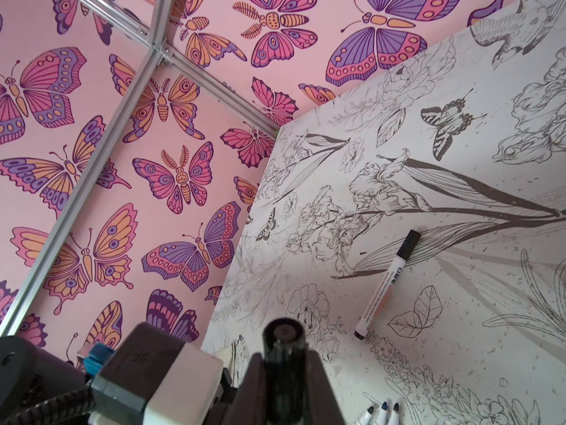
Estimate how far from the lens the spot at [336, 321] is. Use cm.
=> approx. 38.1 cm
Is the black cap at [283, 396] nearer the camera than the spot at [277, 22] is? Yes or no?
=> yes
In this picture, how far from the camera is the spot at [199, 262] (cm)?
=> approx. 78.2 cm
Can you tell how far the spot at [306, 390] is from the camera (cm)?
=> approx. 7.6 cm
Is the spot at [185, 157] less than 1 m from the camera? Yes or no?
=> yes
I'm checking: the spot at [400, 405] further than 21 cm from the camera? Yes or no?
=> yes
